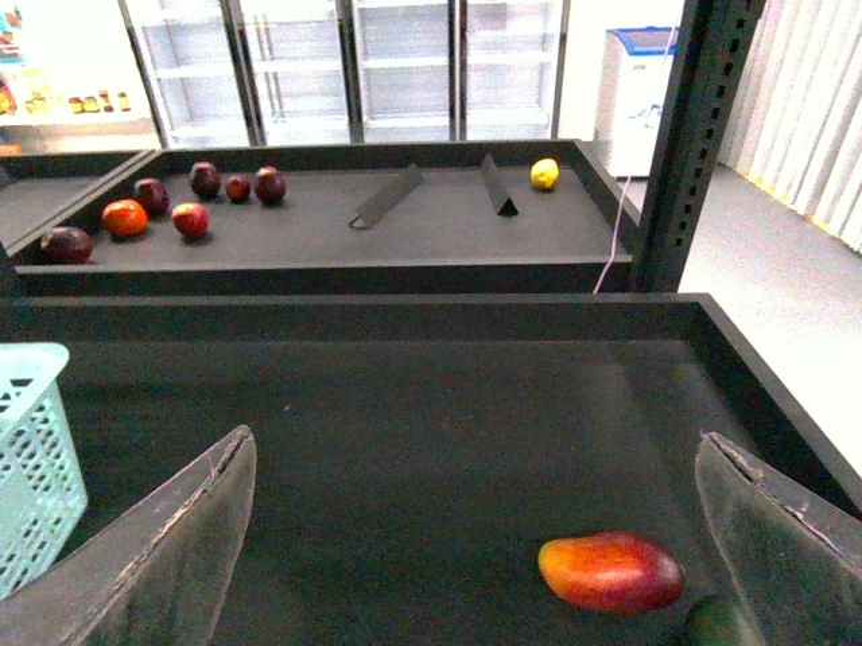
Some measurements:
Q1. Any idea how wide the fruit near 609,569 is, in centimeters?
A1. Around 6.7 centimeters, I'd say.

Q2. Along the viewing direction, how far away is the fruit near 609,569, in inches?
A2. Roughly 18.2 inches from the viewpoint.

